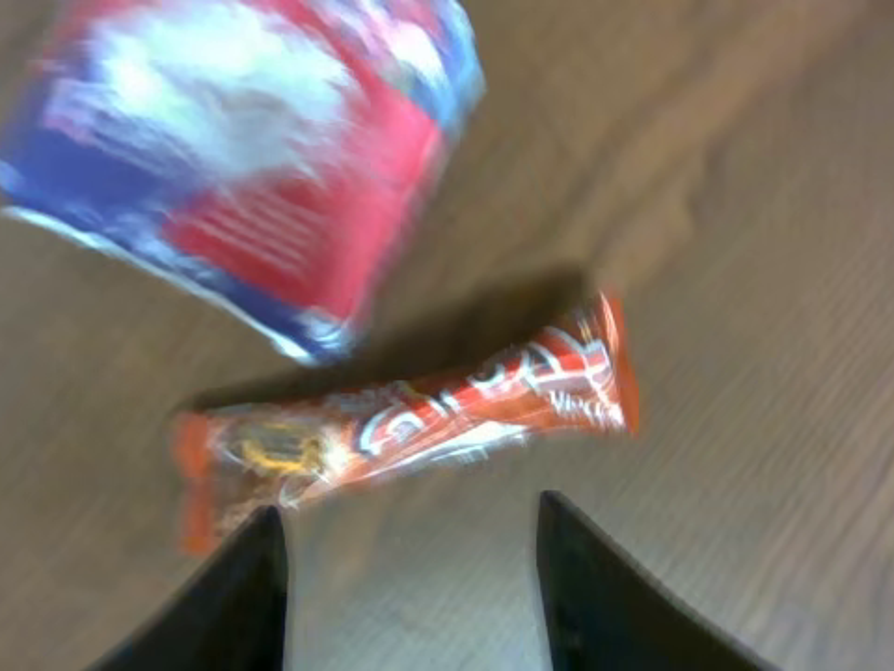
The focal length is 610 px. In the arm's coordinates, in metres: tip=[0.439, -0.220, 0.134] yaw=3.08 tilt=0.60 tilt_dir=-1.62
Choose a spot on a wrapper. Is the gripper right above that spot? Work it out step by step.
Wrapper: pixel (278, 453)
Going straight down, the gripper lands at: (399, 485)
Offset right in the image ~ -0.044 m
Offset up in the image ~ 0.012 m
Image right, in the arm's axes = (cos(yaw), sin(yaw)) = (cos(3.08), sin(3.08)) = (-0.998, 0.062)
Image up, in the arm's axes = (-sin(yaw), cos(yaw)) = (-0.062, -0.998)
Move = offset right * image right + offset up * image up = -0.044 * (-0.998, 0.062) + 0.012 * (-0.062, -0.998) = (0.043, -0.015) m
New position = tip + move = (0.439, -0.220) + (0.043, -0.015) = (0.482, -0.235) m
Distance to move = sqrt(0.043**2 + (-0.015)**2) = 0.046 m
Lined up (within 0.02 m)? 0.046 >= 0.02, so no
